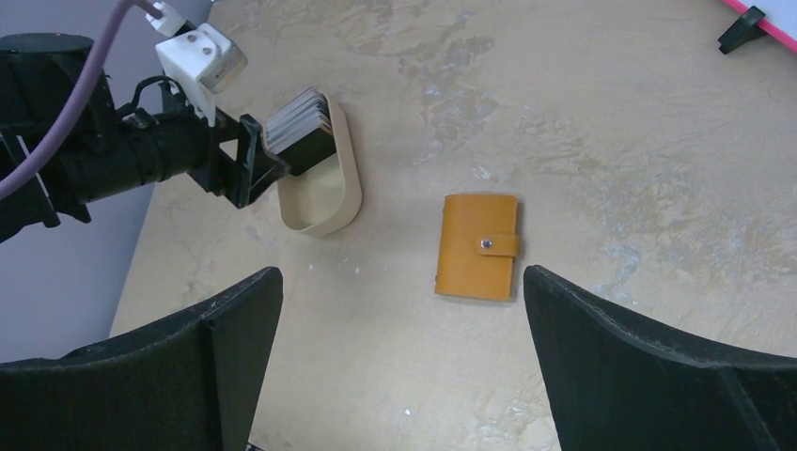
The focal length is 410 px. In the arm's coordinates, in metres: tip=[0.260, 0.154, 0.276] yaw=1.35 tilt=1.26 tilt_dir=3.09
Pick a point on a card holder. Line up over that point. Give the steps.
Card holder: pixel (479, 240)
Where the gripper would land: (541, 330)
Error right in the image ≈ -0.046 m
Error up in the image ≈ 0.087 m
Image right, in the arm's axes = (cos(yaw), sin(yaw)) = (cos(1.35), sin(1.35)) = (0.219, 0.976)
Image up, in the arm's axes = (-sin(yaw), cos(yaw)) = (-0.976, 0.219)
Move = error right × image right + error up × image up = -0.046 × (0.219, 0.976) + 0.087 × (-0.976, 0.219) = (-0.095, -0.026) m
Target = tip + move = (0.260, 0.154) + (-0.095, -0.026) = (0.165, 0.128) m
Distance to move = √((-0.095)² + (-0.026)²) = 0.098 m
Lined up to begin with (within 0.02 m)? 0.098 ≥ 0.02, so no
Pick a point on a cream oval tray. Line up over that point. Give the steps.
Cream oval tray: pixel (320, 194)
Where the gripper would land: (541, 330)
Error right in the image ≈ -0.263 m
Error up in the image ≈ 0.184 m
Image right, in the arm's axes = (cos(yaw), sin(yaw)) = (cos(1.35), sin(1.35)) = (0.219, 0.976)
Image up, in the arm's axes = (-sin(yaw), cos(yaw)) = (-0.976, 0.219)
Move = error right × image right + error up × image up = -0.263 × (0.219, 0.976) + 0.184 × (-0.976, 0.219) = (-0.237, -0.216) m
Target = tip + move = (0.260, 0.154) + (-0.237, -0.216) = (0.023, -0.062) m
Distance to move = √((-0.237)² + (-0.216)²) = 0.321 m
Lined up to begin with (within 0.02 m)? 0.321 ≥ 0.02, so no
